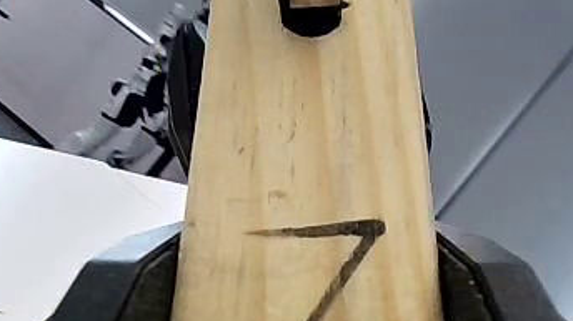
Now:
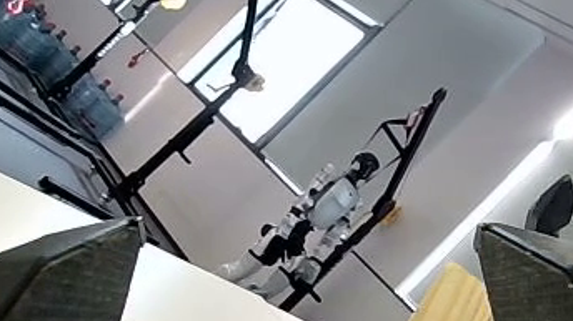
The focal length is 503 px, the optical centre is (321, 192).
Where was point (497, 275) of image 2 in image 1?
on the gripper
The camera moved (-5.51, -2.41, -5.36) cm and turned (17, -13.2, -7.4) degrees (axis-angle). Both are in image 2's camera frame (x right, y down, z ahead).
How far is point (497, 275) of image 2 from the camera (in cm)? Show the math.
Same point in image 1: it moves with the camera, so can't triangulate
Estimated depth ~ 9.3 cm
